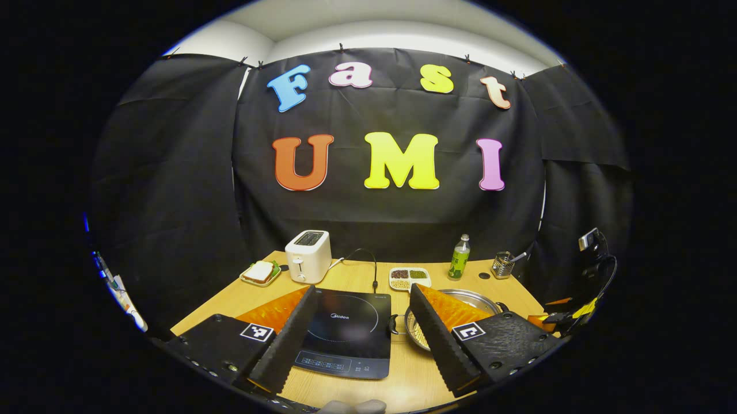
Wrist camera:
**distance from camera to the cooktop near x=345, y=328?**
0.347 m

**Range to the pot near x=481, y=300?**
0.396 m

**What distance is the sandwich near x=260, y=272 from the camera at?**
0.556 m

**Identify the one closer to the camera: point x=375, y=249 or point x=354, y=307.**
point x=354, y=307

